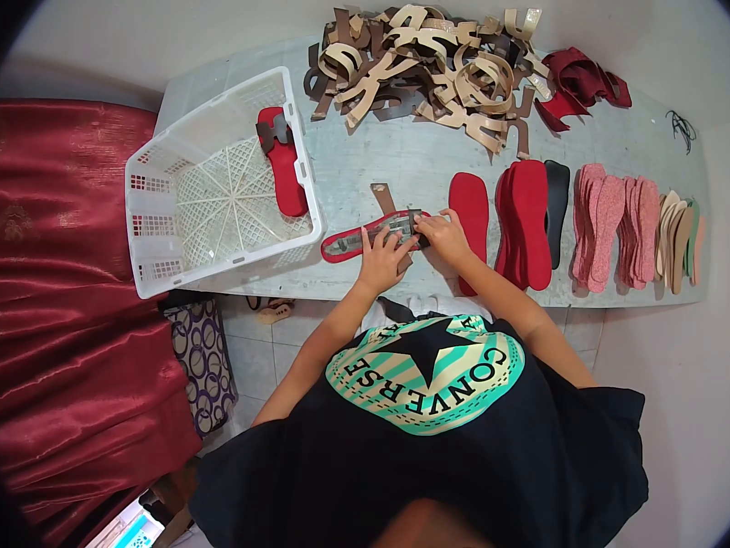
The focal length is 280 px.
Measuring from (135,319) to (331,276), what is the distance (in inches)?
29.41

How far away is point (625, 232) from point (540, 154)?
293mm

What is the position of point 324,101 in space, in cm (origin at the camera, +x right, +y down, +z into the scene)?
(-9.9, -39.0, 54.8)

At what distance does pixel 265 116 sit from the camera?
0.491 meters

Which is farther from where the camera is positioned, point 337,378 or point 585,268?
point 585,268

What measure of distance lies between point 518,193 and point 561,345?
29.8cm

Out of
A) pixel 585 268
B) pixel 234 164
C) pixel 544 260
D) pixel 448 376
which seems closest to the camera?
pixel 448 376

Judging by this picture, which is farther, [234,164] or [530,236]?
[234,164]

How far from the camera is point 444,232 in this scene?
1.544 ft

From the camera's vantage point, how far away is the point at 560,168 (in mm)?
469

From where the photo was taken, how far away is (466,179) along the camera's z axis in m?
0.515

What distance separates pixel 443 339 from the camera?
0.841 ft

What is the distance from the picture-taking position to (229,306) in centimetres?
143.9

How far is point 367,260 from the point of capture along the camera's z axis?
0.528 meters

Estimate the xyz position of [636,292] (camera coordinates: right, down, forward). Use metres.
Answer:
(0.708, 0.053, 0.475)

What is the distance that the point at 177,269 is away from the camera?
61.7 cm

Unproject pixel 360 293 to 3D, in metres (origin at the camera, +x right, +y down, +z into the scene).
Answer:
(-0.007, 0.033, 0.493)

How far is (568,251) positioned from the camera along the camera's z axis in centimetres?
51.5

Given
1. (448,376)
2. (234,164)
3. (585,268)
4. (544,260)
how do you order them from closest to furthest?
(448,376), (544,260), (585,268), (234,164)

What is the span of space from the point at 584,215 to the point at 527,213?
0.180 m

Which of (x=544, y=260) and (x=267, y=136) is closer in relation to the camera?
(x=544, y=260)

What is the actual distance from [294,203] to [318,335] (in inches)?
10.68

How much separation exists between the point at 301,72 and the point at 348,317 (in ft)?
1.894
